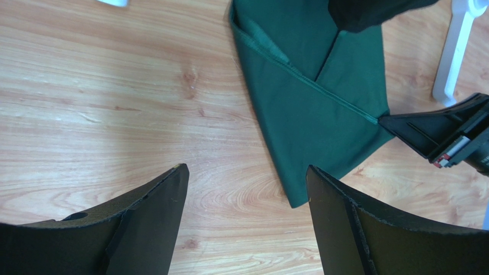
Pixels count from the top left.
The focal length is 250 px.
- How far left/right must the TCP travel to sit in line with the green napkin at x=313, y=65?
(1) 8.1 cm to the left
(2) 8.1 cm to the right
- 2
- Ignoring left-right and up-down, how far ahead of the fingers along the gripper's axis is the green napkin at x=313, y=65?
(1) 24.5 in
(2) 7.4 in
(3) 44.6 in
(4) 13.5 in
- 2
